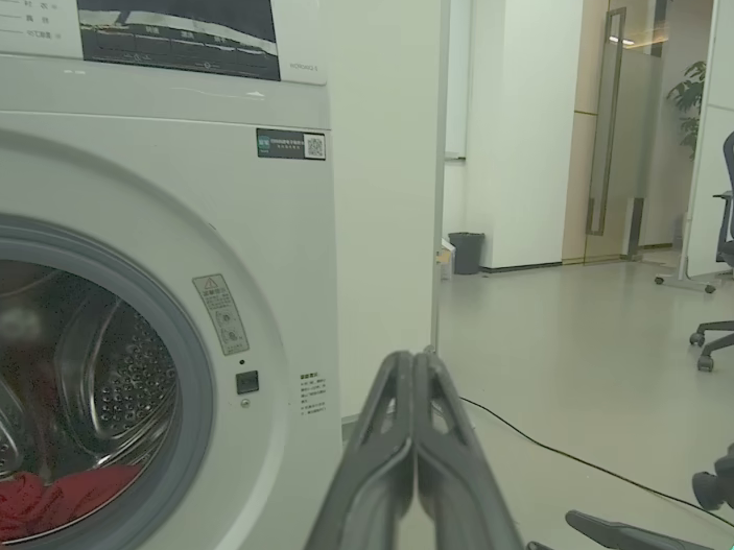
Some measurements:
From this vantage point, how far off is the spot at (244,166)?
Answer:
approx. 43cm
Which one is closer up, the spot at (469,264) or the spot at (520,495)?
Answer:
the spot at (520,495)
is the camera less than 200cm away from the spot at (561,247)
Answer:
nope
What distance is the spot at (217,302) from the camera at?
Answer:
approx. 45cm
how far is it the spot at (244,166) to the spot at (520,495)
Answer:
approx. 97cm
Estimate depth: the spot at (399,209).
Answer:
approx. 120cm
